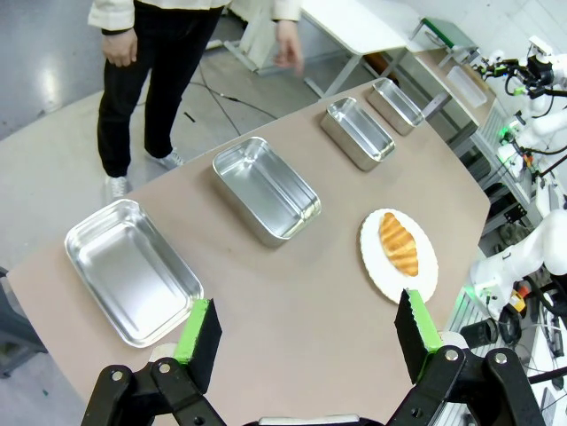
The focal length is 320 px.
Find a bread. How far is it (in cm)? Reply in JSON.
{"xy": [398, 243], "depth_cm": 64.4}
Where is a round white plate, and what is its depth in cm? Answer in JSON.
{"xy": [368, 257], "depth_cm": 62.7}
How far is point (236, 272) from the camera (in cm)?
50.4
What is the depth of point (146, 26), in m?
0.677
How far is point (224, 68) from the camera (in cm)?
198.6
